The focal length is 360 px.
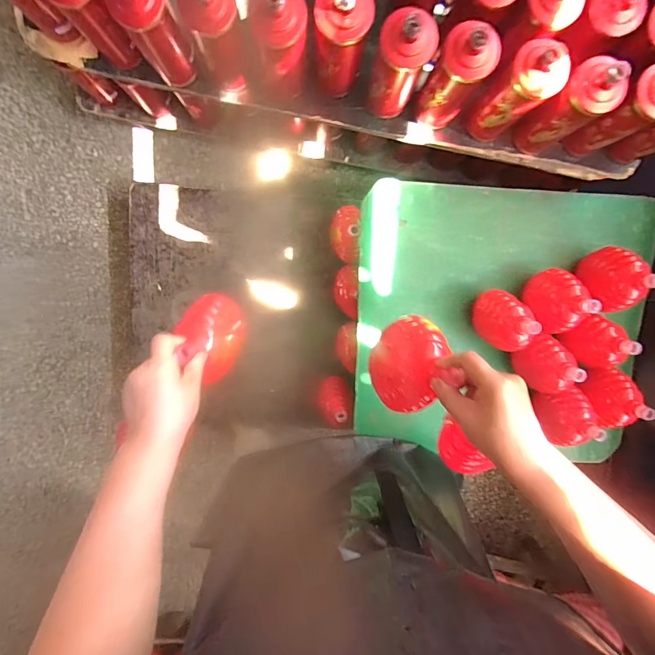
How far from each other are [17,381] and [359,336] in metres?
1.078

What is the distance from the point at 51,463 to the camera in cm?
113.9

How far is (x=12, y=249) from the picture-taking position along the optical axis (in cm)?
105.0

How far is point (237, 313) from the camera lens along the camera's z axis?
100.9cm

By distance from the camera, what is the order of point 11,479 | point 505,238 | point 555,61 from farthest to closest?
point 11,479 → point 505,238 → point 555,61

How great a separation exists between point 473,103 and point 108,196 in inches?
38.71

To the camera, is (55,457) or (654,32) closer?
(654,32)

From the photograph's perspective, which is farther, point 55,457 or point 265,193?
point 55,457

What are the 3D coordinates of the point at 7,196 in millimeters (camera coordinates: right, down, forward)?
(-915, -376, 1025)

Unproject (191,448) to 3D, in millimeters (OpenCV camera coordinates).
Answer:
(-439, 390, 1153)

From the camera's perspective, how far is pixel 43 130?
1.009 metres

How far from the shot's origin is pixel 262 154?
103.2 cm

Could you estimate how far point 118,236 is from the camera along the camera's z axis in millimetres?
1058

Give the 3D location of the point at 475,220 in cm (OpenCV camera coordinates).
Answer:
(32.9, -23.8, 79.4)

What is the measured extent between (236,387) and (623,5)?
1098mm

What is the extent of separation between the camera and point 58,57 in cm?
67.4

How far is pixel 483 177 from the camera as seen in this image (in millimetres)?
955

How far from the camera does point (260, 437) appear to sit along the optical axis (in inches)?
42.72

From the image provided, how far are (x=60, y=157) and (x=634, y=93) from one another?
132.5 cm

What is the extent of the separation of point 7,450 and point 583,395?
1642 mm

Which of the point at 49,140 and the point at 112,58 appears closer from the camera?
the point at 112,58

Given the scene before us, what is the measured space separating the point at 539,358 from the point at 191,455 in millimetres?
1034

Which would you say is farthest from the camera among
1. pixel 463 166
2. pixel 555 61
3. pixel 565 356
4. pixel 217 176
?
pixel 217 176
